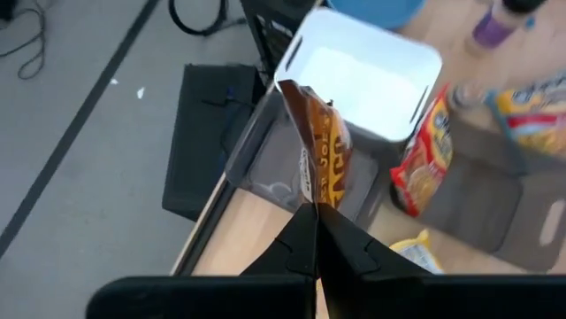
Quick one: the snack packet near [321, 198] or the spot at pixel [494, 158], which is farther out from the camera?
the spot at pixel [494, 158]
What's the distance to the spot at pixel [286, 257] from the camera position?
6.5 cm
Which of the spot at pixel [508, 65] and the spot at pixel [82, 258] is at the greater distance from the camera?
the spot at pixel [82, 258]
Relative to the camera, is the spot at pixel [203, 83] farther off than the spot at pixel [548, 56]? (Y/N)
Y
